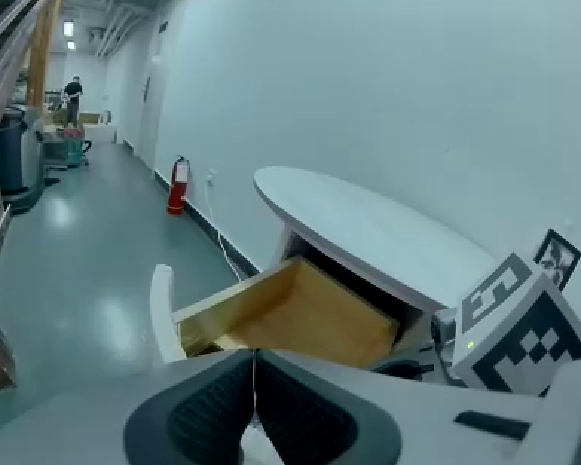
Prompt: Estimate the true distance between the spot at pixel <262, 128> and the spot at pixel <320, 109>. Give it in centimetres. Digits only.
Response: 36.6

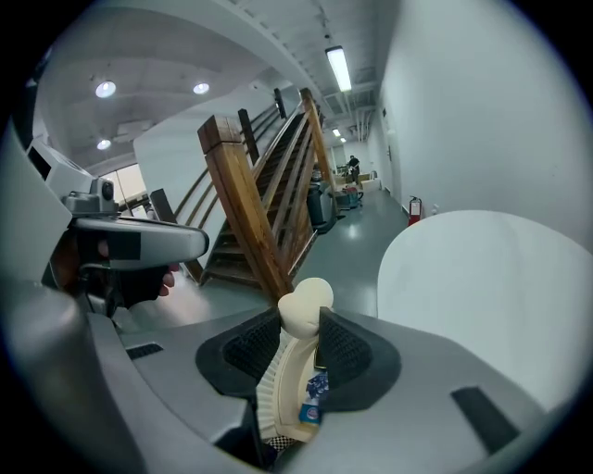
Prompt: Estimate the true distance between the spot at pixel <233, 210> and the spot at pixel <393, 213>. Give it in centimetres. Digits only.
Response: 252.7

